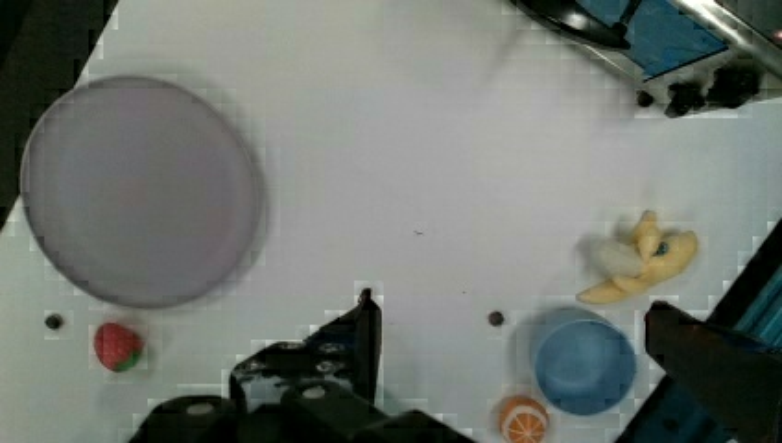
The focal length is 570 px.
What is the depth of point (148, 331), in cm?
52.5
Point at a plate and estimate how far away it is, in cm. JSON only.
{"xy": [139, 183], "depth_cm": 52.2}
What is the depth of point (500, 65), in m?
0.531
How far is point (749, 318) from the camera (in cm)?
53.0
